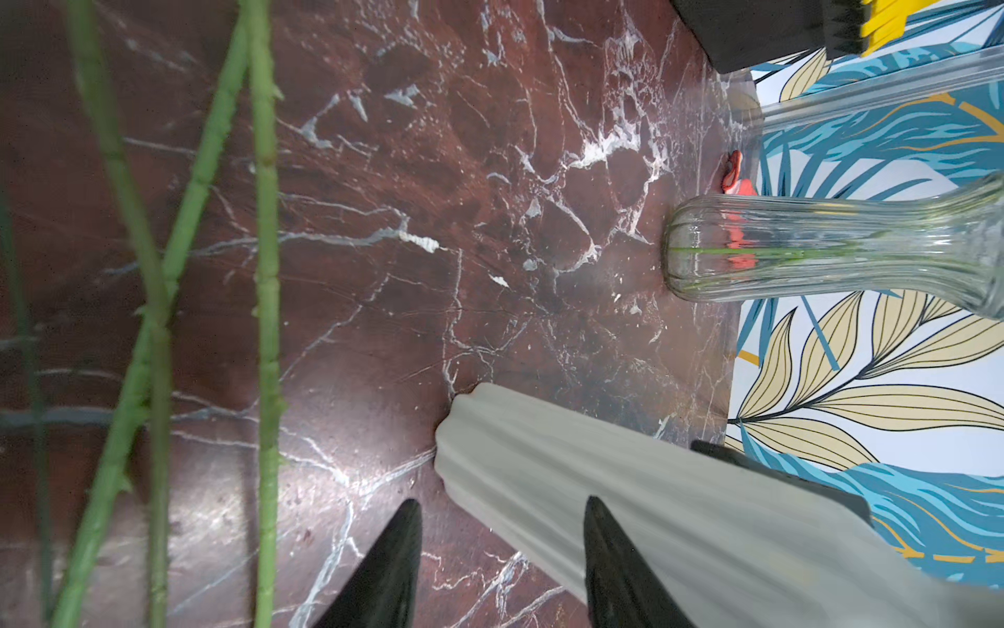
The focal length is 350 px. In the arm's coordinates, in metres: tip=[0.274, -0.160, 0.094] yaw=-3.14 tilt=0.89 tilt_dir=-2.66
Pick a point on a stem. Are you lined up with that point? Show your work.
Stem: pixel (127, 419)
Where the gripper would land, going straight down: (364, 428)
Gap right in the picture: about -0.067 m
Gap up in the picture: about 0.023 m
Picture right, in the arm's axes = (cos(yaw), sin(yaw)) = (cos(-3.14), sin(-3.14)) = (-1.000, -0.002)
Picture up, in the arm's axes = (-sin(yaw), cos(yaw)) = (0.002, -1.000)
Move = gap right * picture right + gap up * picture up = -0.067 * (-1.000, -0.002) + 0.023 * (0.002, -1.000) = (0.067, -0.023) m
New position = tip + move = (0.274, -0.160) + (0.067, -0.023) = (0.341, -0.183) m
Length of the move = sqrt(0.067^2 + (-0.023)^2) = 0.071 m
Lined up (within 0.02 m)? 0.071 >= 0.02, so no
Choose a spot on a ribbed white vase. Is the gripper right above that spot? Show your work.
Ribbed white vase: pixel (758, 552)
Where the gripper would land, going straight down: (364, 428)
Gap right in the picture: about 0.040 m
Gap up in the picture: about -0.008 m
Picture right, in the arm's axes = (cos(yaw), sin(yaw)) = (cos(-3.14), sin(-3.14)) = (-1.000, -0.002)
Picture up, in the arm's axes = (-sin(yaw), cos(yaw)) = (0.002, -1.000)
Move = gap right * picture right + gap up * picture up = 0.040 * (-1.000, -0.002) + (-0.008) * (0.002, -1.000) = (-0.040, 0.008) m
New position = tip + move = (0.274, -0.160) + (-0.040, 0.008) = (0.234, -0.152) m
Length of the move = sqrt((-0.040)^2 + 0.008^2) = 0.041 m
Lined up (within 0.02 m)? 0.041 >= 0.02, so no
